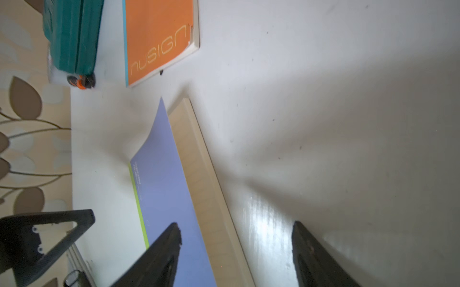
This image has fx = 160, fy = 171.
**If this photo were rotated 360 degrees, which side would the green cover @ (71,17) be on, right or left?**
Left.

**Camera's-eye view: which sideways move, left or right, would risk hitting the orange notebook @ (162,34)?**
Left.

